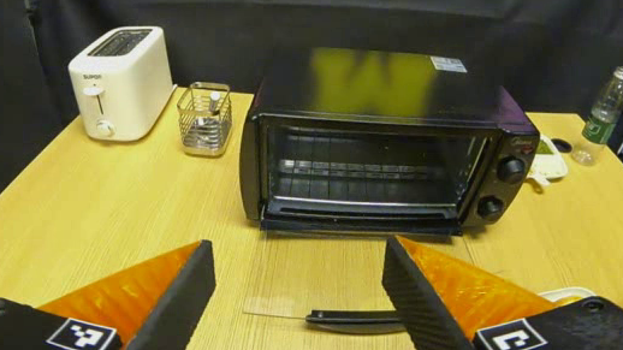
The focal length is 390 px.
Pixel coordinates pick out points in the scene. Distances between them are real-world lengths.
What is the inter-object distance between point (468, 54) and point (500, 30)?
0.335 ft

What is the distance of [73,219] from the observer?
431 millimetres

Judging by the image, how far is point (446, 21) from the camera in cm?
73.2

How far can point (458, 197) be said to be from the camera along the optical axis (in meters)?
0.439

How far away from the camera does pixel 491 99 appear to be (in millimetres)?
398

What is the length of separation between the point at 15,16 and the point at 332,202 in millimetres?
777

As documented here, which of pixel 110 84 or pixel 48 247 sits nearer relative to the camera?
pixel 48 247

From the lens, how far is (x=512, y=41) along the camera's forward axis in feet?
2.457

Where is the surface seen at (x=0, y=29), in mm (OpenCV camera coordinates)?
(-661, -290, 555)

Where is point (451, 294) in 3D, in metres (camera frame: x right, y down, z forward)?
(0.043, 0.045, 0.113)

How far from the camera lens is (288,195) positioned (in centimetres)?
45.7

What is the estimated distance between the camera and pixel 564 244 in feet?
1.408

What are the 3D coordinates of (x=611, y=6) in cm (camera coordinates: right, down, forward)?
(74.7, -40.3, 63.9)

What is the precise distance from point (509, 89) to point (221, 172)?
709 mm

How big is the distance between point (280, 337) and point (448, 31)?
73.9 centimetres

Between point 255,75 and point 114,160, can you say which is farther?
point 255,75

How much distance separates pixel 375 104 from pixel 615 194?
18.71 inches

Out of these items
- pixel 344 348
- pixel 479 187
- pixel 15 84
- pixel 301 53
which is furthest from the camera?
pixel 15 84

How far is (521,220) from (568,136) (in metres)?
0.304

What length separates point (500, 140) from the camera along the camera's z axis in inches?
14.16

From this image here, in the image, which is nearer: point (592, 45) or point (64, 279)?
point (64, 279)

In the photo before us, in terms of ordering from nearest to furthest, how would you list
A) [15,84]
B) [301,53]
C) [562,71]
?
[301,53], [15,84], [562,71]

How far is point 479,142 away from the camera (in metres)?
0.392
